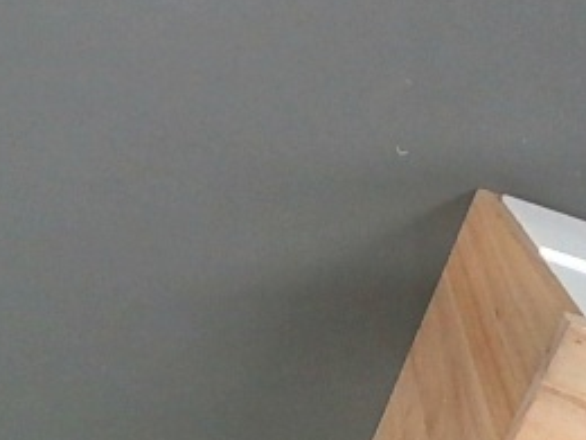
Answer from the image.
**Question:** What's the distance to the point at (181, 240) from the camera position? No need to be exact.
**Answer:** 0.59 meters

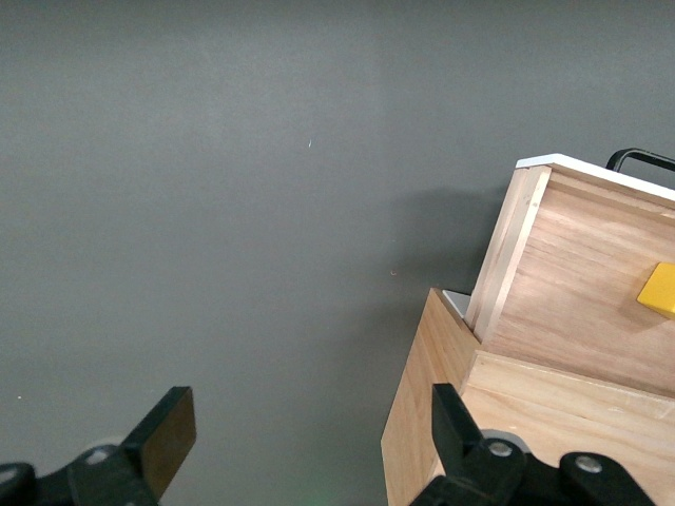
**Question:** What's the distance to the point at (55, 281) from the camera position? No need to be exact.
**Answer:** 0.58 meters

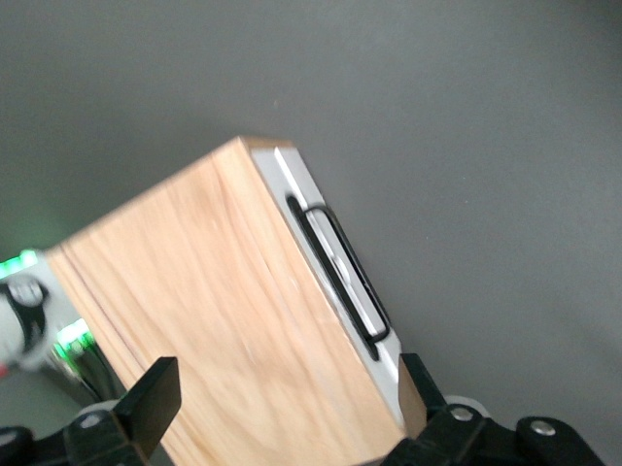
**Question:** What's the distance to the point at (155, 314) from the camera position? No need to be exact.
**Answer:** 0.39 meters

